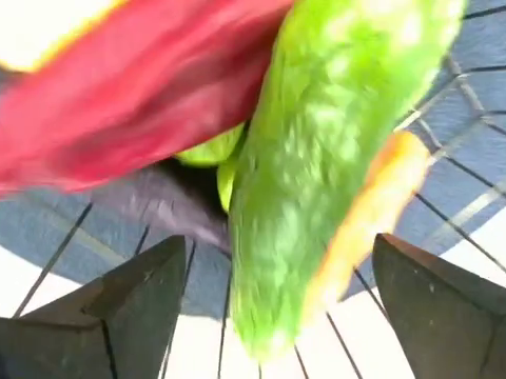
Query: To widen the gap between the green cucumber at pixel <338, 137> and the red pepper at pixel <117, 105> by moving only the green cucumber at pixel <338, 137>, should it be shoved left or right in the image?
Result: right
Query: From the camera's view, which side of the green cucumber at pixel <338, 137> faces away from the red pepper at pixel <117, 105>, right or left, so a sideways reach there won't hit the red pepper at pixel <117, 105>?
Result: right
